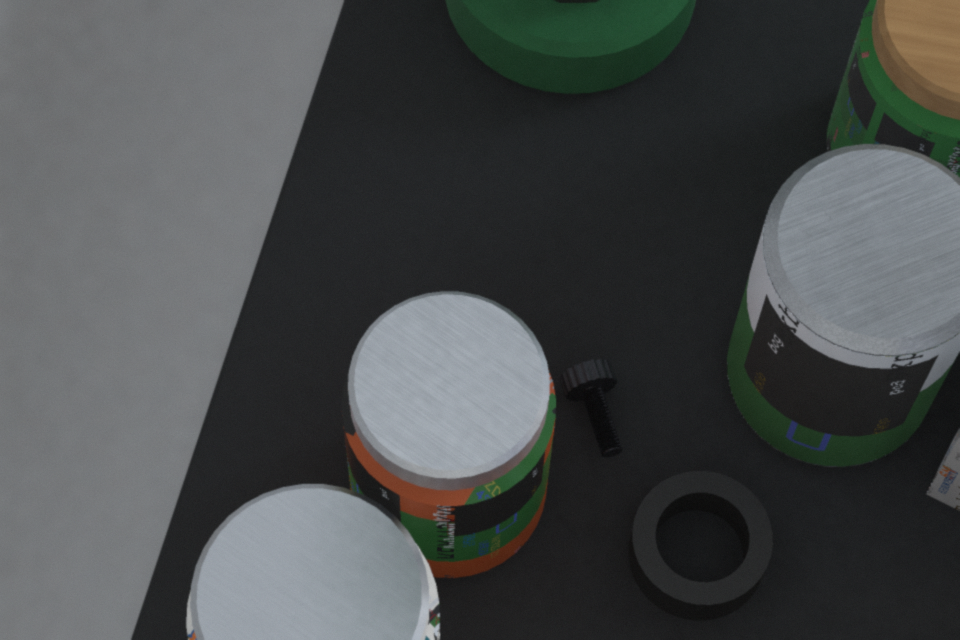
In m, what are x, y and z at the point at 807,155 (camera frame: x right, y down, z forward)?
(0.123, -0.062, 0.857)

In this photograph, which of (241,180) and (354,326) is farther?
(241,180)

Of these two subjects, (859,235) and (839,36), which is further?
(839,36)

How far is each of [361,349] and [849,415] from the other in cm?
16.7

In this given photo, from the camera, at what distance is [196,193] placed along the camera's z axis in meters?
1.500

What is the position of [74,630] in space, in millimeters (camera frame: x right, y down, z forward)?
(-259, 198, 1460)

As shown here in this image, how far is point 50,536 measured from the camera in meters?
1.343

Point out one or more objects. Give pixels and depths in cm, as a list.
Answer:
- jar (452, 427): 70.3 cm

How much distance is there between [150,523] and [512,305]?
827mm

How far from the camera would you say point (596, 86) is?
2.816 feet

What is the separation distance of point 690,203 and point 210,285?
31.88 inches

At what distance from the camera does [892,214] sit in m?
0.725

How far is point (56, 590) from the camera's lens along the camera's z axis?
138.8 cm

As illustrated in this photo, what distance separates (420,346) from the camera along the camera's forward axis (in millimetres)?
714

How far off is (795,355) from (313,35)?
1076 mm

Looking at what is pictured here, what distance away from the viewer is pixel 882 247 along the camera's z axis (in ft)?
2.362

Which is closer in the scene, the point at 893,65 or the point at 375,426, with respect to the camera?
the point at 375,426

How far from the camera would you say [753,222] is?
0.845 meters
